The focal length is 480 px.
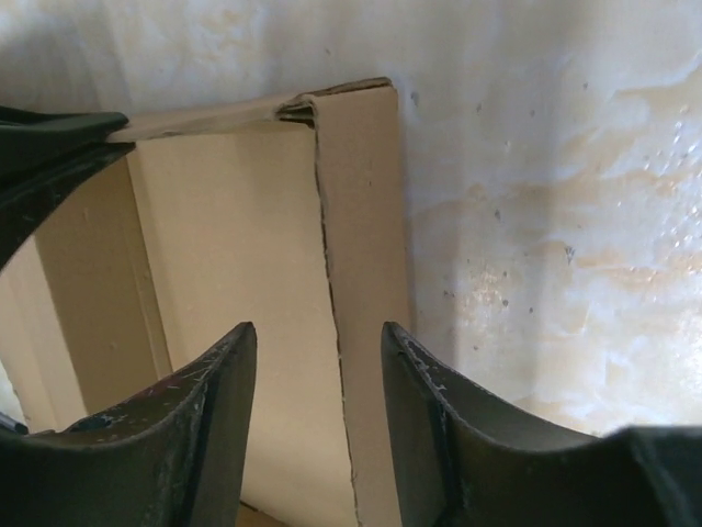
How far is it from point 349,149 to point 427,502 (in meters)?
0.112

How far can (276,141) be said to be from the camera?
0.734ft

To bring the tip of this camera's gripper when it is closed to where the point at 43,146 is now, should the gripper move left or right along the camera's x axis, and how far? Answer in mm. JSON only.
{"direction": "left", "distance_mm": 88}

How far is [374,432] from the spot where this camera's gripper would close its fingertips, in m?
0.062

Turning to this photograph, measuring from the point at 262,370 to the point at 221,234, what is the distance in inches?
3.27

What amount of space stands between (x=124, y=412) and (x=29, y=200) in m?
0.101

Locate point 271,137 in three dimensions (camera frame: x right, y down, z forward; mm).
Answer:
(-38, -60, 224)

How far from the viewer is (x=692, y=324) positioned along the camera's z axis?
170 mm

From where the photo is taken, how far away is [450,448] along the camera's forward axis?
67 millimetres

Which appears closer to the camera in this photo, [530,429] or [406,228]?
[530,429]

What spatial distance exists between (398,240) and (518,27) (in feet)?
0.286

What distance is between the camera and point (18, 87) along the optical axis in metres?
0.308

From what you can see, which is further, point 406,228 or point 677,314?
point 406,228

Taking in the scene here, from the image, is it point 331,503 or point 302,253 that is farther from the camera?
point 331,503

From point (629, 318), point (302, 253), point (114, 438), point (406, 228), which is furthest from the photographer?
point (302, 253)

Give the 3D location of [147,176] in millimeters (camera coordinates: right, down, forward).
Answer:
(-119, -51, 273)

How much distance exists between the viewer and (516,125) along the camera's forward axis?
0.177m

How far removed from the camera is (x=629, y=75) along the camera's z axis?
6.18 inches

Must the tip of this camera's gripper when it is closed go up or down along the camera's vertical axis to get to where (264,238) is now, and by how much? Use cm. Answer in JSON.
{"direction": "up", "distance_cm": 3.4}

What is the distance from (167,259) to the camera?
0.287m

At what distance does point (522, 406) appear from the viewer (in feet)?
0.684

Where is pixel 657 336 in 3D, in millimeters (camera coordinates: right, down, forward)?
(112, 27, 176)

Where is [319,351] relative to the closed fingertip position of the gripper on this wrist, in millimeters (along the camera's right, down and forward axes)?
(-7, 25, 103)

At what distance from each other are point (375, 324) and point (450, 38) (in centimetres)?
11.1

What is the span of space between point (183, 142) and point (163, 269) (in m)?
0.084

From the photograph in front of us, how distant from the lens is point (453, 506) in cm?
6.4

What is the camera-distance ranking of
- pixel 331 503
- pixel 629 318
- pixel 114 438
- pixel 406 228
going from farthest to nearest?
pixel 331 503
pixel 406 228
pixel 629 318
pixel 114 438
